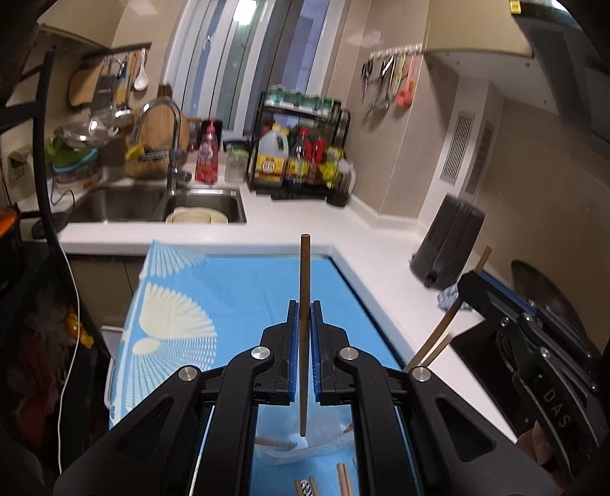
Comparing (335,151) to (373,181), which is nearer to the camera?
(373,181)

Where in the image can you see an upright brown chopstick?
[304, 305]

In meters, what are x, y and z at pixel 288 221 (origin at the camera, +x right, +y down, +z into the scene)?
(-0.056, -0.085, 0.738)

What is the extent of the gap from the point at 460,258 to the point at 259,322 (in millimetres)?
511

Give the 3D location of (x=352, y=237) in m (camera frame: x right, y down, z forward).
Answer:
(0.150, -0.035, 0.737)

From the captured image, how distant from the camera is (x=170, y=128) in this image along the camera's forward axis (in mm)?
762

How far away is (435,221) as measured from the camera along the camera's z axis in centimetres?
55.3

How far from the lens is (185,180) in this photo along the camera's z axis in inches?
31.00

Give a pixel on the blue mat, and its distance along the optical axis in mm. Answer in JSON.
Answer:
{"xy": [236, 290], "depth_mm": 477}

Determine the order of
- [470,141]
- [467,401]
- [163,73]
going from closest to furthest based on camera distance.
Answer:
[467,401]
[470,141]
[163,73]

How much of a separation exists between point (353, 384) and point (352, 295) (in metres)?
0.505

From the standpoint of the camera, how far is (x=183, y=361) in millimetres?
306

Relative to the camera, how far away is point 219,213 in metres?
0.815

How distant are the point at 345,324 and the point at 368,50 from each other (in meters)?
1.134

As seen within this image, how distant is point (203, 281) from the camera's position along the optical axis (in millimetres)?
464

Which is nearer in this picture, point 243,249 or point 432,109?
point 243,249

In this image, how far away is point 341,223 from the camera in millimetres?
811

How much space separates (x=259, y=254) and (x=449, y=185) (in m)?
0.714

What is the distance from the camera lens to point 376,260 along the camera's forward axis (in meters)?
0.637
